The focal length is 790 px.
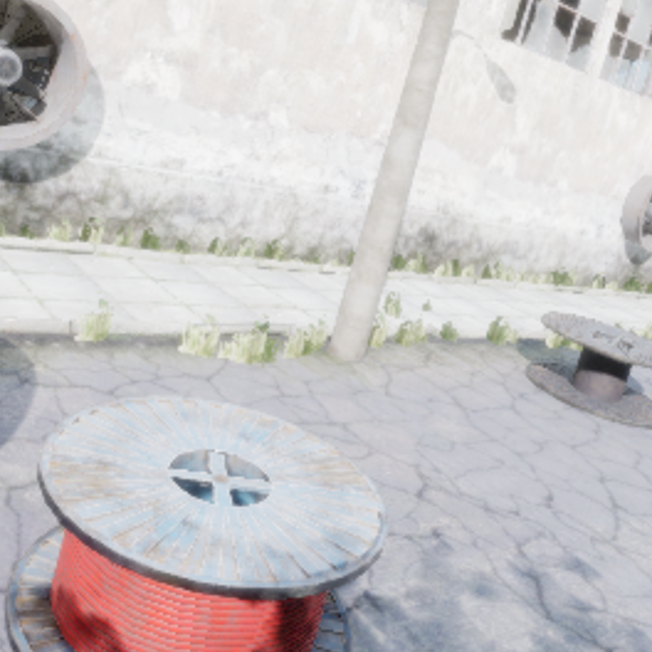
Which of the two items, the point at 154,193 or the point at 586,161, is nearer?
the point at 154,193

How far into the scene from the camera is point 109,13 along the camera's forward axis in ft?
37.0

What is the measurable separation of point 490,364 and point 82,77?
7.28m

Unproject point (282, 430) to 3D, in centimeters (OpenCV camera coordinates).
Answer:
(-30, 69, 586)

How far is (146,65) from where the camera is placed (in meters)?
11.9

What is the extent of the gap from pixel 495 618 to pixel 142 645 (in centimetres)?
272

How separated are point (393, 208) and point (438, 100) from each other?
6938mm

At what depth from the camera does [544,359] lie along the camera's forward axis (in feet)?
43.4

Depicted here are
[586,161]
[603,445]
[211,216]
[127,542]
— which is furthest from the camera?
[586,161]

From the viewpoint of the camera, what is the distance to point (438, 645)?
560cm

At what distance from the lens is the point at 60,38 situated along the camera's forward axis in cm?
1088

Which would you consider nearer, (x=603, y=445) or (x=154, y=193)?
(x=603, y=445)

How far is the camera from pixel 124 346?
8939mm

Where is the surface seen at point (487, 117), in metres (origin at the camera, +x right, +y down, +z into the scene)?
(3.62, -4.72, 17.01)

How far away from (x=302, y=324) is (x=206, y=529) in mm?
7102

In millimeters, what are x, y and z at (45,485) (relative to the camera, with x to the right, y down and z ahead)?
(-1471, 788, 4422)

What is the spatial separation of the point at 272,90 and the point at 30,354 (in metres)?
7.23

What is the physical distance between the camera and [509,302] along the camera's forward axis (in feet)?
55.6

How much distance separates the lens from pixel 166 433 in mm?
5350

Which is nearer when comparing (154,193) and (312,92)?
(154,193)

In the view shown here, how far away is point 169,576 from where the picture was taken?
13.2 feet

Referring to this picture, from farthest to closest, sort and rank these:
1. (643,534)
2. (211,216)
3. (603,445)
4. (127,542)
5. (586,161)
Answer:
(586,161)
(211,216)
(603,445)
(643,534)
(127,542)

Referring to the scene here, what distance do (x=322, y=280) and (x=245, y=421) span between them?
8697 millimetres
